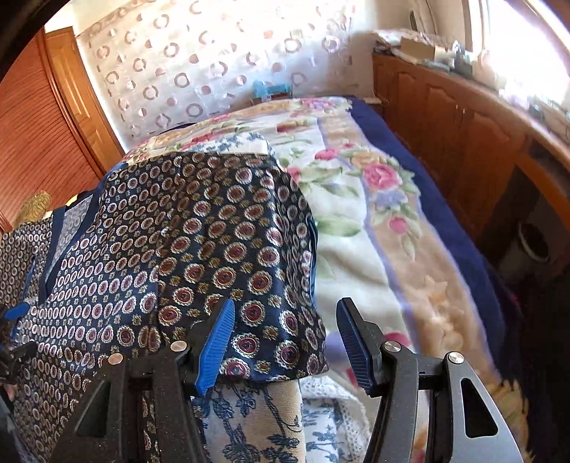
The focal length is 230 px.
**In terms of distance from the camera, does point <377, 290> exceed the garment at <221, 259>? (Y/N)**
Y.

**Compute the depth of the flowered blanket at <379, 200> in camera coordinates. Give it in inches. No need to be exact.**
Roughly 22 inches.

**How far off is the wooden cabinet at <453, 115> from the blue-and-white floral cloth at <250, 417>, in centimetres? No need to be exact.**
Roughly 134 centimetres.

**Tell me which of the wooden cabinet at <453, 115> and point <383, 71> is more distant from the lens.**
Point <383, 71>.

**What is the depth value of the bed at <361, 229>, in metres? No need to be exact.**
Roughly 0.51 metres.

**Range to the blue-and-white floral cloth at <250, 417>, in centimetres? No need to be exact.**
Roughly 9 centimetres.

